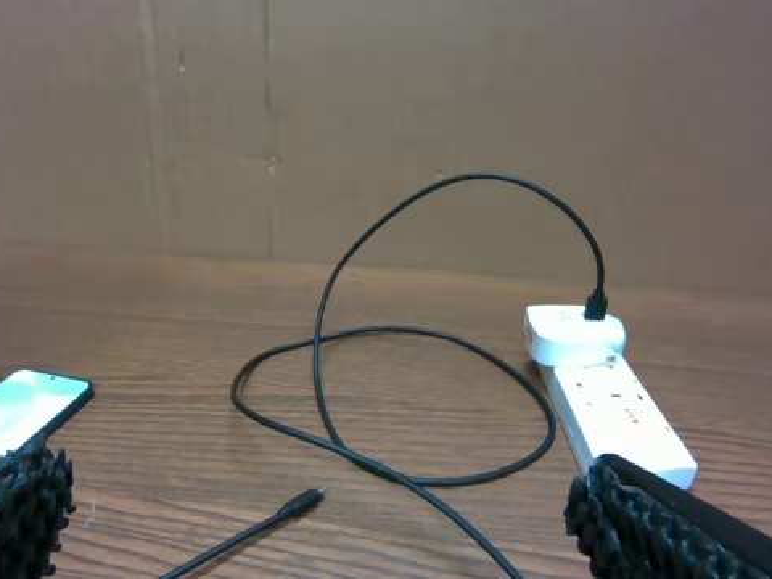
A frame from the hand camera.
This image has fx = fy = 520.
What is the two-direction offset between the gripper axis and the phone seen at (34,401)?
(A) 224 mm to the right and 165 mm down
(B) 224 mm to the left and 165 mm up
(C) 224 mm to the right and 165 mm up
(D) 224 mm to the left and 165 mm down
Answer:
D
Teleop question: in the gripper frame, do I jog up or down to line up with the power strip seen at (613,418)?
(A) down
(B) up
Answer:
A
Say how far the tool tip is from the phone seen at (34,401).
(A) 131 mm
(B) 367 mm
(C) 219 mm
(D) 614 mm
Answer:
B
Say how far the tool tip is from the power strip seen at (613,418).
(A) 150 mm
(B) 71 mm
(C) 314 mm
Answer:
C
